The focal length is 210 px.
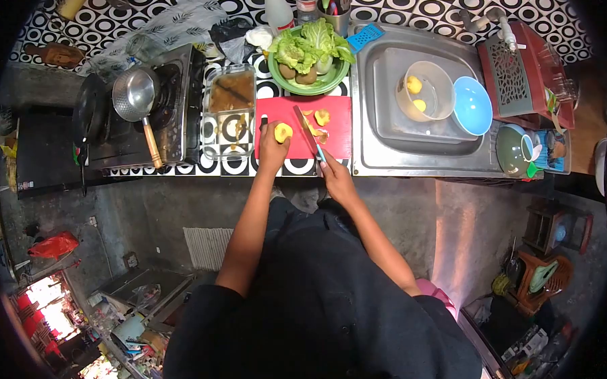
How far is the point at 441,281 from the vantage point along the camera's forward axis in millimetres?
1485

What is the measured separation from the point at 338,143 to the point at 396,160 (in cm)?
17.7

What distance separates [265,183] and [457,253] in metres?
1.896

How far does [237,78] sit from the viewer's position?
1.815 ft

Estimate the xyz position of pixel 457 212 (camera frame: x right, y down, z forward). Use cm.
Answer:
(126.2, 20.6, 135.3)

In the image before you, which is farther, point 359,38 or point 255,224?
point 359,38

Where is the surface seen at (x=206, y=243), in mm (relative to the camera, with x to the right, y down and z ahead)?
(-811, 458, 1570)

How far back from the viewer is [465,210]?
1.344 metres

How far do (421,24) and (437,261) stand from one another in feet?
5.729

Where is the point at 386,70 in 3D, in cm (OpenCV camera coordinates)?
(24.5, -34.6, 49.9)

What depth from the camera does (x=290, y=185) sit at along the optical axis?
1.462 metres

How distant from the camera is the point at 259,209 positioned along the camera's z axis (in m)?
0.451

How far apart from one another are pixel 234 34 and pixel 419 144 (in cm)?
68.3

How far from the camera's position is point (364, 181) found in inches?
55.47

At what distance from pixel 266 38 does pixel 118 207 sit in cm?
243.0

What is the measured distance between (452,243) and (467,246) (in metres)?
0.256

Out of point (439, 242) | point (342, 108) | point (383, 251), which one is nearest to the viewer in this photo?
point (383, 251)

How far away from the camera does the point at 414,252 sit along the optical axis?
1434 mm

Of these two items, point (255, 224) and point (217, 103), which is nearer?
point (255, 224)

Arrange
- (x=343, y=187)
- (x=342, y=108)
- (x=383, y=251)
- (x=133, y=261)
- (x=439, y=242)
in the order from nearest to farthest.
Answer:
(x=383, y=251)
(x=343, y=187)
(x=342, y=108)
(x=439, y=242)
(x=133, y=261)

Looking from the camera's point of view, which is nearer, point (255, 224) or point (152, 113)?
point (255, 224)

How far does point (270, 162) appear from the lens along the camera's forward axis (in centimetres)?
49.2

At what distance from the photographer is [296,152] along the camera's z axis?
587 mm
